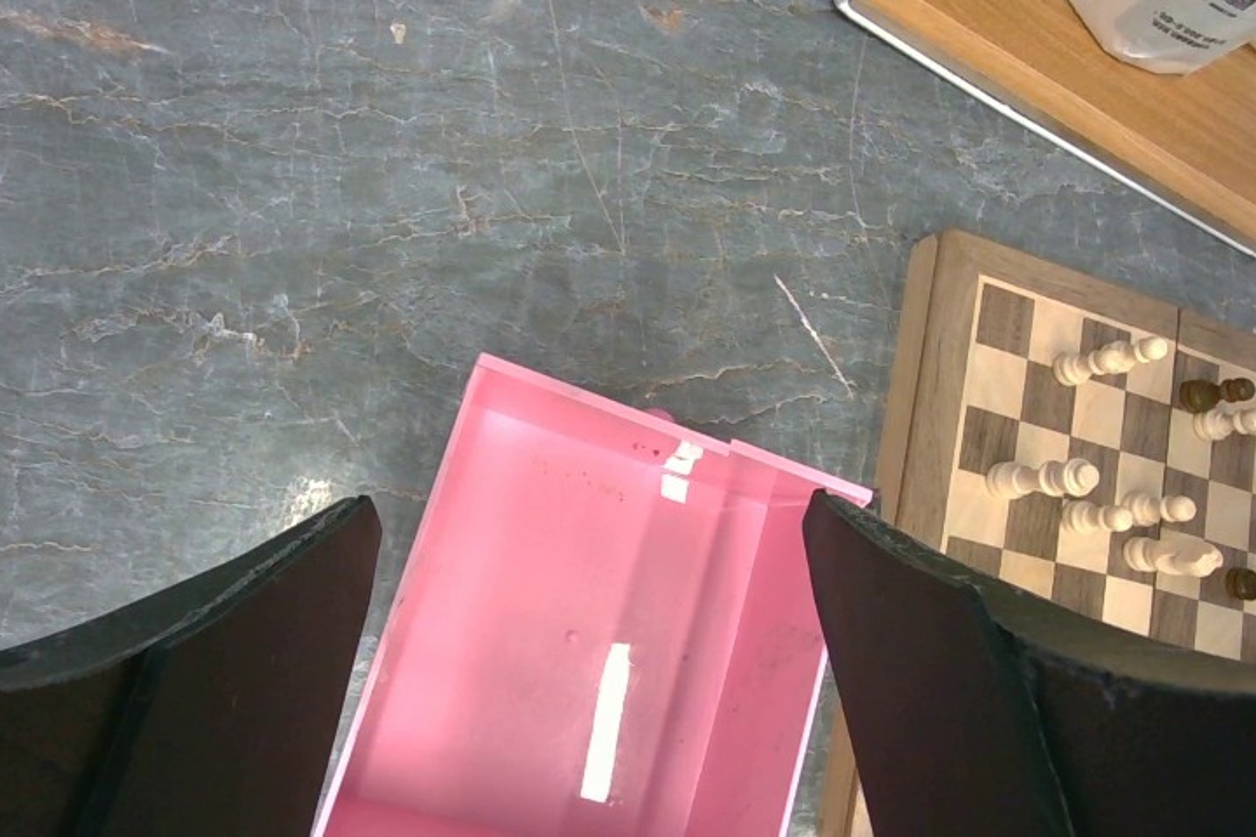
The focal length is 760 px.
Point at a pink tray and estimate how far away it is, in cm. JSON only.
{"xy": [590, 696], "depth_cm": 30.9}
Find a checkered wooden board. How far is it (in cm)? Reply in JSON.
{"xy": [1113, 422], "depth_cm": 36.7}
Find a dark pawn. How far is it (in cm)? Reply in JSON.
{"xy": [1201, 393], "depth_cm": 37.8}
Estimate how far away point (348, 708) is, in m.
0.274
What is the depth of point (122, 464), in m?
0.280
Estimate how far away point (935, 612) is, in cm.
9.3
